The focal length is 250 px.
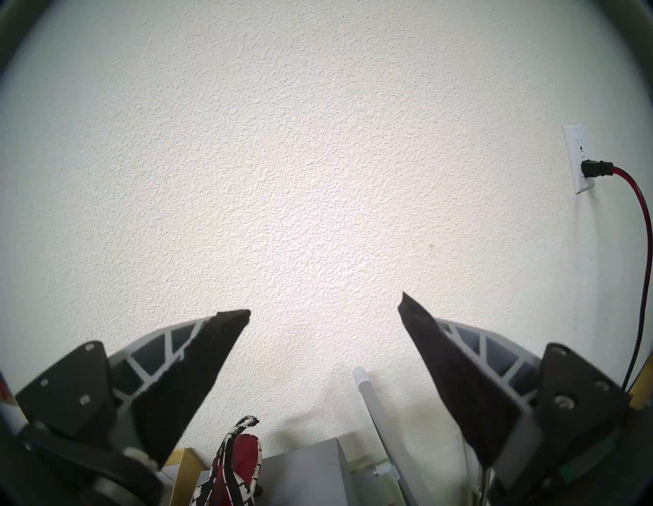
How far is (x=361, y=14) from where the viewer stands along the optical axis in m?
0.260

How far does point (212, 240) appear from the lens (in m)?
0.273

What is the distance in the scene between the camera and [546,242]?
333mm

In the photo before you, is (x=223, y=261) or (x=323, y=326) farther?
(x=323, y=326)

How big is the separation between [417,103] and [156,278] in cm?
37.3

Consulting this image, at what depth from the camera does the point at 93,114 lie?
0.233m

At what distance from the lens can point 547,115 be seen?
12.14 inches

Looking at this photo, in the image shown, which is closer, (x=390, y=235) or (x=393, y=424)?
(x=390, y=235)

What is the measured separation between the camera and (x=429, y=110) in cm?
28.6

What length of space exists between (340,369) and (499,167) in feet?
1.125

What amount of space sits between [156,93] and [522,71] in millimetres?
498

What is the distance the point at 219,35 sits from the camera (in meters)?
0.243

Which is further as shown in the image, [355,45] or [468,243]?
[468,243]

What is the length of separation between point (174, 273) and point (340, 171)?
0.735 feet

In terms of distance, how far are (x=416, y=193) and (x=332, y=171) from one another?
10.7cm

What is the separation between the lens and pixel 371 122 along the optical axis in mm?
280

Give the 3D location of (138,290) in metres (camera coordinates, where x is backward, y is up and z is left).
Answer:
(-0.268, -0.050, 0.216)

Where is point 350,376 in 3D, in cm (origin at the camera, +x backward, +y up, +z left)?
(-31.5, -16.8, -3.6)

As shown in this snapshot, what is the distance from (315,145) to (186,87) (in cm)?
16.0

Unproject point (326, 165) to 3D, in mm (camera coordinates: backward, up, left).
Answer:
(-279, 95, -4)

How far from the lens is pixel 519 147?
308 millimetres
